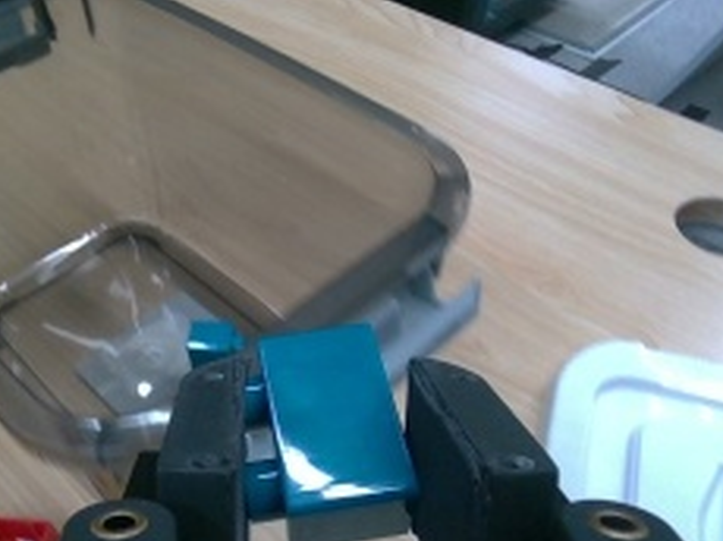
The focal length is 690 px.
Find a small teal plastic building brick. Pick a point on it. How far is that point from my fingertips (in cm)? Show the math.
Where the fingertips would meet: at (325, 413), depth ≈ 11.2 cm
Small teal plastic building brick: at (344, 460), depth ≈ 9.6 cm
Forward = object depth - fingertip depth = 9.6 - 11.2 = -1.6 cm
Right of the fingertips ≈ 0.1 cm
Down from the fingertips ≈ 0.6 cm
Distance = √(forward² + right² + down²) = √((-1.6)² + 0.1² + 0.6²) = 1.7 cm
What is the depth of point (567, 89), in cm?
46.4
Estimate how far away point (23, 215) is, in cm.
36.4
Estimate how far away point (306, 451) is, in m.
0.097
